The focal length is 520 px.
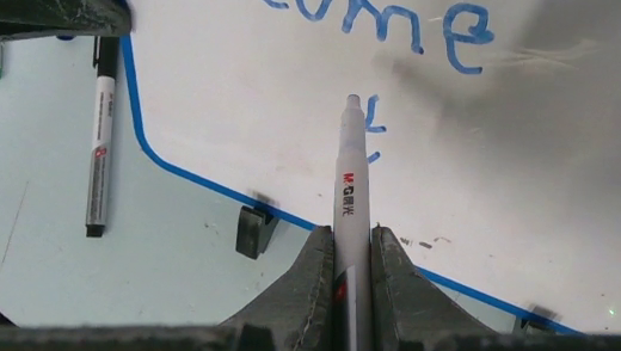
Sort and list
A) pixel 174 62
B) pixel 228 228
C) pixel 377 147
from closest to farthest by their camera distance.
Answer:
pixel 377 147
pixel 174 62
pixel 228 228

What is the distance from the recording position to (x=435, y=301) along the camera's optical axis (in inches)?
3.46

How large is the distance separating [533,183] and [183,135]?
6.93 inches

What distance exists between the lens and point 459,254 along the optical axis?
0.241 metres

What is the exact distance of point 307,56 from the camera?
0.705 feet

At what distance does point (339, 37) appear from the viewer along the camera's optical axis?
7.97 inches

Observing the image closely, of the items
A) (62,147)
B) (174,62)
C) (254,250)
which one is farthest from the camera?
(62,147)

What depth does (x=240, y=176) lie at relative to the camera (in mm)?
277

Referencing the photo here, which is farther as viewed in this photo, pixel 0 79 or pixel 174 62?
pixel 0 79

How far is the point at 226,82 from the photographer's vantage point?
0.243m

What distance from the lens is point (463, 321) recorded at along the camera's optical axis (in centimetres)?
7.9

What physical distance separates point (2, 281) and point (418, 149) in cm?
27.1

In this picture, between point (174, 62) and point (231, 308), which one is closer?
point (174, 62)

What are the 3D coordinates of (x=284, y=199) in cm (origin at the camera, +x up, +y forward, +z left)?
(-1.3, 27.2, 1.3)

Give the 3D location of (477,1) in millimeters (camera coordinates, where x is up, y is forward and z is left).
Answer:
(59, 171, -57)

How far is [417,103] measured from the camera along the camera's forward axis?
204mm

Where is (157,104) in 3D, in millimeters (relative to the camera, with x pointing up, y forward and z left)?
(37, 273, 78)

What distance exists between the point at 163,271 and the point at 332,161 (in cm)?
13.3

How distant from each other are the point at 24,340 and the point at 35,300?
32.8 cm

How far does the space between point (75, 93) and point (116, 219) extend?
8.9 centimetres

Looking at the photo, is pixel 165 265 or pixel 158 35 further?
pixel 165 265

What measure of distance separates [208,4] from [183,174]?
0.353ft

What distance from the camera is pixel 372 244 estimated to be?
5.28 inches
